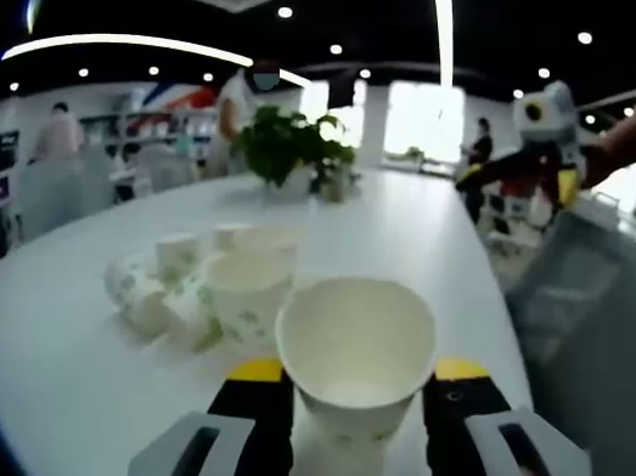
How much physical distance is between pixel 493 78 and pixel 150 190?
542.6 cm

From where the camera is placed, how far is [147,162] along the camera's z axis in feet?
6.683

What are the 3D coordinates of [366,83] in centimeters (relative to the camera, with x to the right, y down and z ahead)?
(93.0, -328.6, 470.5)

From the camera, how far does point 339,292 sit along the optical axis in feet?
0.386

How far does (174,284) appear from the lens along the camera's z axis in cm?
24.7

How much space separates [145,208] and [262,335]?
802mm

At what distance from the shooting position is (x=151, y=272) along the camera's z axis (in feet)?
0.786

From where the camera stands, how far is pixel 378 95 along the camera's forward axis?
184.04 inches

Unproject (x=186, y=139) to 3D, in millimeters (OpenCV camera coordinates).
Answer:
(-2414, -1780, 4015)

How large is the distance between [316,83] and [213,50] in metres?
2.604

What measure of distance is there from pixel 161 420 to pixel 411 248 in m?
0.476

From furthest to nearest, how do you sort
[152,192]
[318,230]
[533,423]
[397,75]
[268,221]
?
[397,75] > [152,192] > [268,221] > [318,230] > [533,423]

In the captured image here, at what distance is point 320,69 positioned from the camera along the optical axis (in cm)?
450.4

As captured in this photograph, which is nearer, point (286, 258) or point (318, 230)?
point (286, 258)

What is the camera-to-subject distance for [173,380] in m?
0.178

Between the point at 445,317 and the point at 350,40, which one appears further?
the point at 350,40

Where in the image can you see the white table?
[45,362]

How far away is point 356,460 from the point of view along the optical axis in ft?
0.404
